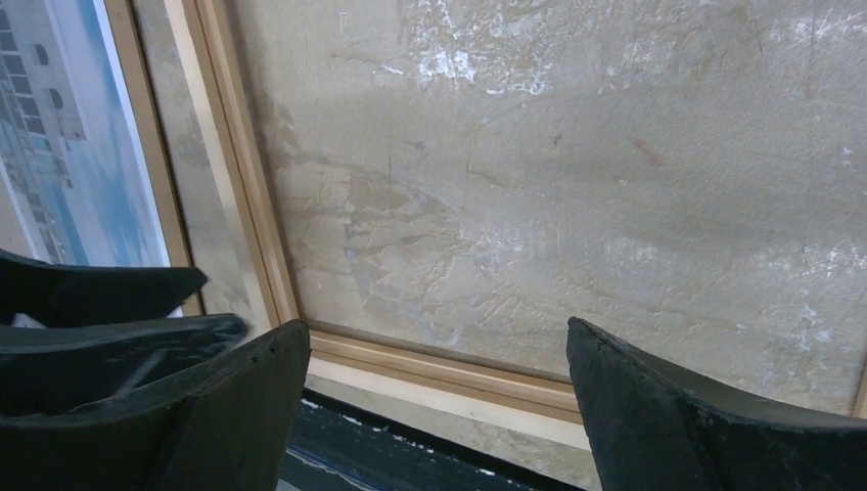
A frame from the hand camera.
Question: How far are the pincers' tips from the wood strip located at (125, 33)? Answer in a sentence.
Answer: That's about 12.6 inches.

